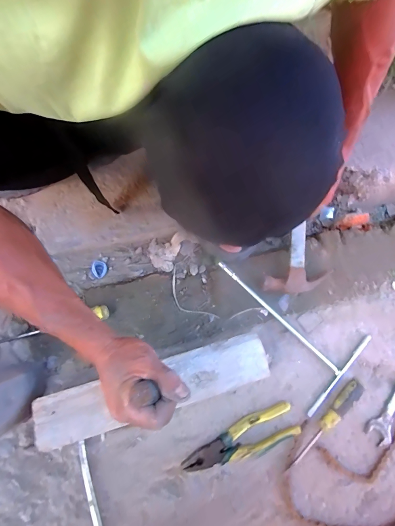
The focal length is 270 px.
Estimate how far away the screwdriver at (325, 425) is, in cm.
44.0
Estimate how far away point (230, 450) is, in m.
0.43
